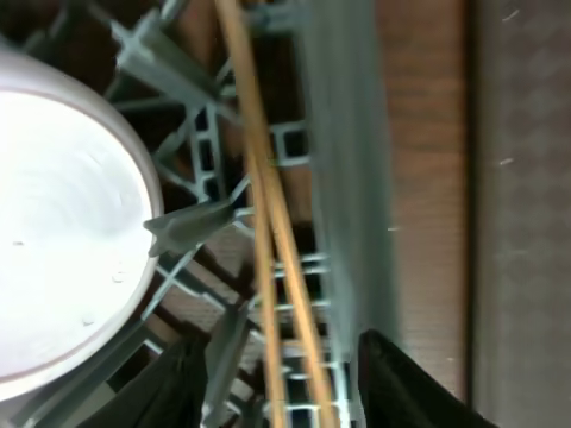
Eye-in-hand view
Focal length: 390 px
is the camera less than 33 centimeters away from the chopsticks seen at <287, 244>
Yes
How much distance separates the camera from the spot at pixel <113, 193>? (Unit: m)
0.125
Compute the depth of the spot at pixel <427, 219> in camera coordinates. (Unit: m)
0.192
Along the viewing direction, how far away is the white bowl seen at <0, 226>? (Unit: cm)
10.3
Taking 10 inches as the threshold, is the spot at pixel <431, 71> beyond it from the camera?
No
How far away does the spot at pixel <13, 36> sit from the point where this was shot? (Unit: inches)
7.2
